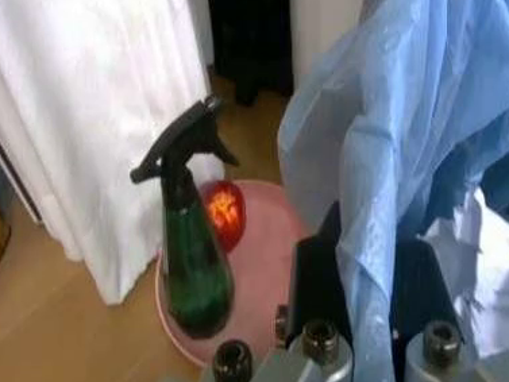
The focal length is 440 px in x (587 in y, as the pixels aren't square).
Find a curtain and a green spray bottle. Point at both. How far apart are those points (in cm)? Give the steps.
Curtain: at (66, 64), depth ≈ 38.5 cm
Green spray bottle: at (193, 255), depth ≈ 45.1 cm
Gap across the image ≈ 16.1 cm
Depth gap = 45.1 - 38.5 = 6.6 cm
Straight-line distance = sqrt(gap across the image^2 + depth gap^2) = sqrt(16.1^2 + 6.6^2) = 17.4 cm
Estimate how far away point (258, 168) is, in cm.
64.9
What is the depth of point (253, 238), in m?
0.584
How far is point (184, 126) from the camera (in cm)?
37.4
